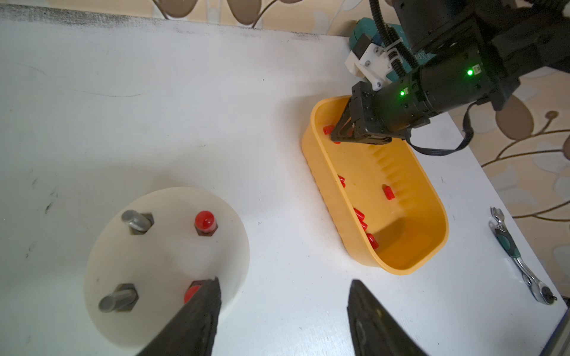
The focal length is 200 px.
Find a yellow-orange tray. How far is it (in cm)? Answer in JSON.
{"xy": [401, 246], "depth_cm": 31.3}
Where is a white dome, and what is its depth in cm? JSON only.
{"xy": [164, 246], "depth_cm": 12.8}
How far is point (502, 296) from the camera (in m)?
0.36
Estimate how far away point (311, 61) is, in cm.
42.3
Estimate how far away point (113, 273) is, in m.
0.12
